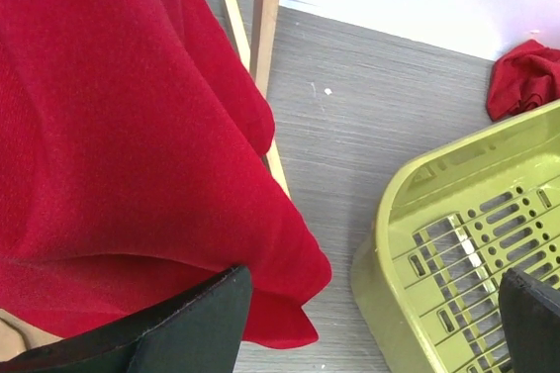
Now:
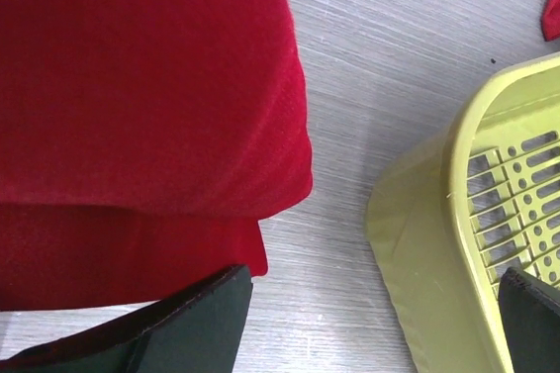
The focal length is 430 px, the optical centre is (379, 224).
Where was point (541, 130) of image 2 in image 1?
[496, 192]
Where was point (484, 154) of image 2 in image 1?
[446, 219]
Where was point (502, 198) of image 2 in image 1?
[467, 252]
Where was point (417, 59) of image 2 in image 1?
[383, 153]
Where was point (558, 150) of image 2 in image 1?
[515, 207]
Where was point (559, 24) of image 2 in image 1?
[500, 107]
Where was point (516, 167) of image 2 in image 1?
[478, 225]
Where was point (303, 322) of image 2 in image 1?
[309, 371]
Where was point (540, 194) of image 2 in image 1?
[503, 245]
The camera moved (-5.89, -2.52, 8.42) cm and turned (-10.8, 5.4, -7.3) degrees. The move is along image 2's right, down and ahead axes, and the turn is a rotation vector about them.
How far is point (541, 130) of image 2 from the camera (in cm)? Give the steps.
Same point in image 1: (496, 192)
Lens distortion: small
Without the rotation = (496, 192) rotated by (10.8, -5.4, 7.3) degrees = (464, 123)
Disparity in x = 464 - 541 = -77 px
Pixels from centre = 464 - 379 = 85 px
Depth = (focal length * move right - pixels from centre * move ahead) / disparity = (430 * (-5.89) - 85 * 8.42) / (-77) = (-2532.7 - 715.7) / (-77) = -3248.4 / (-77) = 42.2 cm
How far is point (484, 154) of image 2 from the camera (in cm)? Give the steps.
Same point in image 1: (446, 219)
Lens distortion: small
Without the rotation = (446, 219) rotated by (10.8, -5.4, 7.3) degrees = (411, 144)
Disparity in x = 411 - 484 = -73 px
Pixels from centre = 411 - 379 = 32 px
Depth = (focal length * move right - pixels from centre * move ahead) / disparity = (430 * (-5.89) - 32 * 8.42) / (-73) = (-2532.7 - 269.44) / (-73) = -2802.14 / (-73) = 38.4 cm
